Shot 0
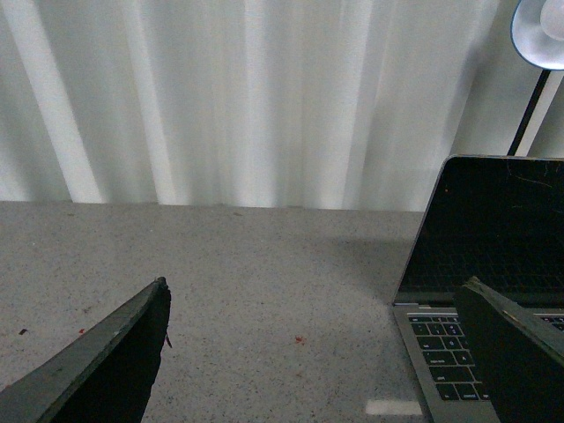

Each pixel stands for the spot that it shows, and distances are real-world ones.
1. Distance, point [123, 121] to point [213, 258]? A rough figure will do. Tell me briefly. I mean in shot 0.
28 centimeters or so.
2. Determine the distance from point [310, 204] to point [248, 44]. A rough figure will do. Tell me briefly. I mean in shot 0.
Just about 29 centimeters.
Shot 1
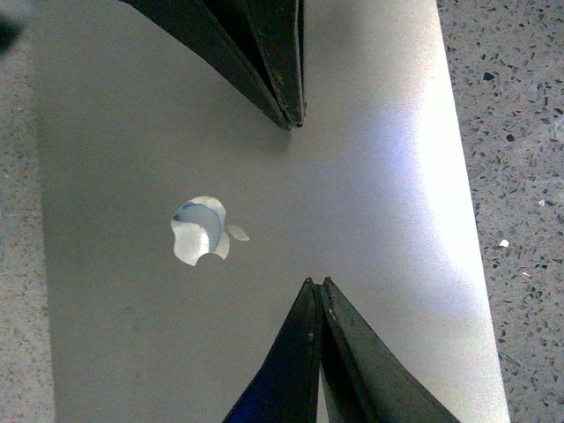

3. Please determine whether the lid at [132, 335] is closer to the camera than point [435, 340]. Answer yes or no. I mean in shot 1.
no
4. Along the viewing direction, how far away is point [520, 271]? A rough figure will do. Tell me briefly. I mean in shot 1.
12 centimeters from the camera.
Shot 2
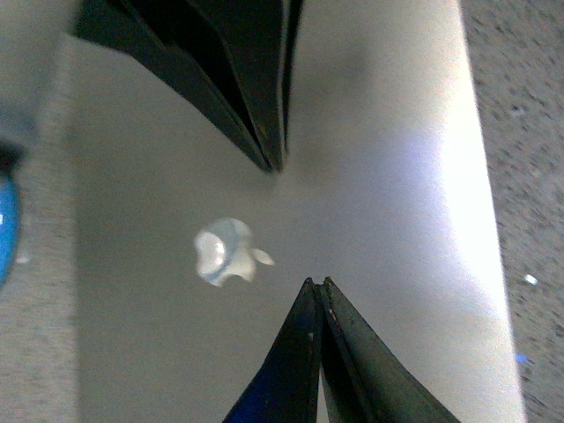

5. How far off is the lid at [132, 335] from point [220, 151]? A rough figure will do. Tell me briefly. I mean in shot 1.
10 centimeters or so.
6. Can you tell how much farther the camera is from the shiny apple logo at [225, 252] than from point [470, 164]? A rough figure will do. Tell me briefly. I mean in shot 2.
5 centimeters, approximately.
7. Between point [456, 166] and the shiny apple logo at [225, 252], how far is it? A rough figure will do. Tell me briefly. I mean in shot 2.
Looks like 11 centimeters.
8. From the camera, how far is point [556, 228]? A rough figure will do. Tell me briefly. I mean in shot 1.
Approximately 12 centimeters.
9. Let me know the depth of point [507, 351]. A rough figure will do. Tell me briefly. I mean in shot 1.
Approximately 12 centimeters.
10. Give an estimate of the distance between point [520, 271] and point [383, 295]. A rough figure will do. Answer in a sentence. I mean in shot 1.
I get 5 centimeters.
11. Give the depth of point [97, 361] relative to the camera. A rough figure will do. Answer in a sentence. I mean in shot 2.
I'd estimate 22 centimeters.
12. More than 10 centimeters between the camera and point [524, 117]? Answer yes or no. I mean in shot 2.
yes
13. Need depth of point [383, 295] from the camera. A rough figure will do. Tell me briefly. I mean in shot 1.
Around 12 centimeters.
